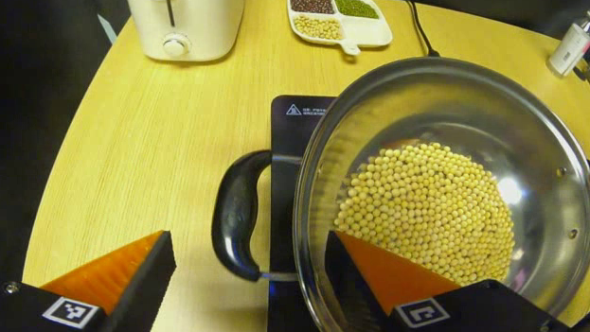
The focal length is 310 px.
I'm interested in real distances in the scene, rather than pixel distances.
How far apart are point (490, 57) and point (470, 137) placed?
0.309 m

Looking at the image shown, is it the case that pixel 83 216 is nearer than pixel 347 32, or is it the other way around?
pixel 83 216

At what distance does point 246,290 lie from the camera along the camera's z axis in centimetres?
22.5

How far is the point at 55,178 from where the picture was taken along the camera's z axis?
0.237m

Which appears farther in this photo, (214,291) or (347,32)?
(347,32)

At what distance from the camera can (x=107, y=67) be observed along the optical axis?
30.9 centimetres

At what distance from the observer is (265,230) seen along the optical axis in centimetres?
24.4

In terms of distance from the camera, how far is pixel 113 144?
267 mm

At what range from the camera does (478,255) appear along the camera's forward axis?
8.48 inches

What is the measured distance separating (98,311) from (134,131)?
25.3cm

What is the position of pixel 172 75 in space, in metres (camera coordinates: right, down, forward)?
(-0.141, -0.118, 0.315)

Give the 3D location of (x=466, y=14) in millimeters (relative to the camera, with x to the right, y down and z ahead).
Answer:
(378, -329, 487)

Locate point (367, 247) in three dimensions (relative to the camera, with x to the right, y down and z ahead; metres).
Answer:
(0.034, 0.043, 0.132)

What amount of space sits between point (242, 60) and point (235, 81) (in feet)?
0.136

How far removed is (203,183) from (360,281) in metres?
0.191

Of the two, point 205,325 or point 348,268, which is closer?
point 348,268

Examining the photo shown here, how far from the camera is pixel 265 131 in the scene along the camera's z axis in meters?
0.296

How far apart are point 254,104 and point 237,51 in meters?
0.097

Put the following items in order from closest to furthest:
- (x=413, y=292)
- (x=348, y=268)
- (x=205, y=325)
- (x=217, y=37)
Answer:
(x=413, y=292) → (x=348, y=268) → (x=205, y=325) → (x=217, y=37)

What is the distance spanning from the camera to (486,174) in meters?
0.254

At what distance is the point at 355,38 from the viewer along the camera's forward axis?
0.380 meters

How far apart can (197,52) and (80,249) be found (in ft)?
0.887

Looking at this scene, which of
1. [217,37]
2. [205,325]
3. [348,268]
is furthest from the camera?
[217,37]
